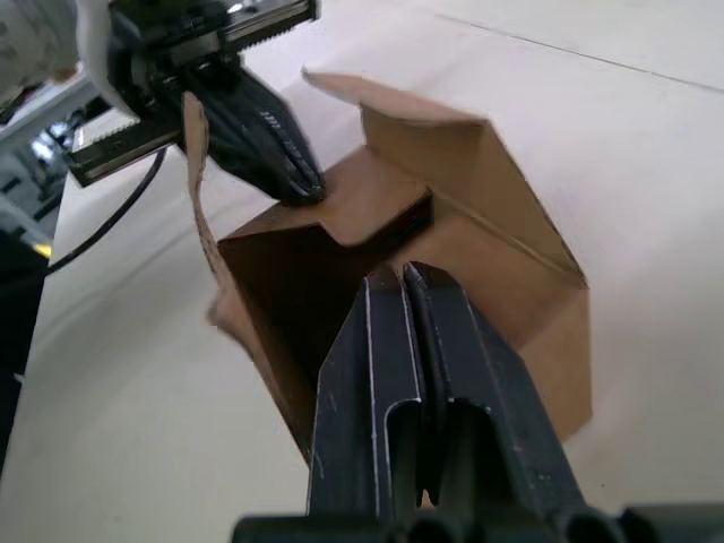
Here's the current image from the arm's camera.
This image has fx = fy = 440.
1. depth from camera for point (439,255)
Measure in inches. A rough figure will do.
Estimated at 4 inches.
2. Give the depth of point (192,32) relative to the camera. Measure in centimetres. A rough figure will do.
About 16 centimetres from the camera.
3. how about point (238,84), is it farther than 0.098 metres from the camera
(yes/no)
Yes.
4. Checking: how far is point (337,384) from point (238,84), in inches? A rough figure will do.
Just about 6 inches.
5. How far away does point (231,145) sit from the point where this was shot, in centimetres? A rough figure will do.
Estimated at 15 centimetres.
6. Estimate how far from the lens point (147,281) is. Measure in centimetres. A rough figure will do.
Close to 29 centimetres.
